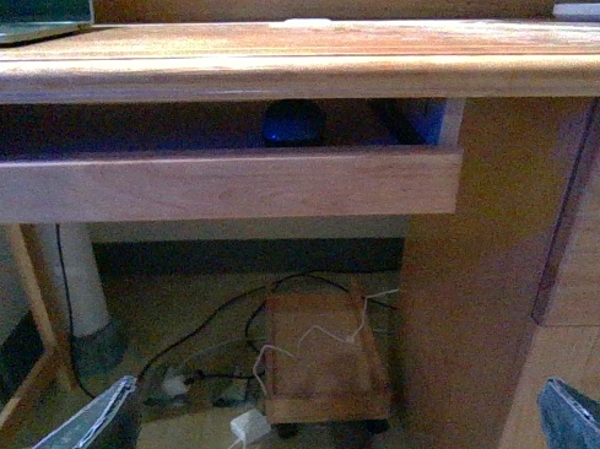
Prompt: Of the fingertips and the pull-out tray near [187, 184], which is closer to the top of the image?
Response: The pull-out tray near [187, 184] is closer to the top edge than the fingertips.

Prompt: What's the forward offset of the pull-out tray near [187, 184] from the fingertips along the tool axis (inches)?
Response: Around 10 inches to go.

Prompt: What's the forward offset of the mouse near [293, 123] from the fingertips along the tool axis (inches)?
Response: Around 11 inches to go.

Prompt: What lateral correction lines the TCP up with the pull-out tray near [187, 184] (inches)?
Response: 3 inches to the left, approximately.

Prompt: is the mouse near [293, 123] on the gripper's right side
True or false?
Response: false

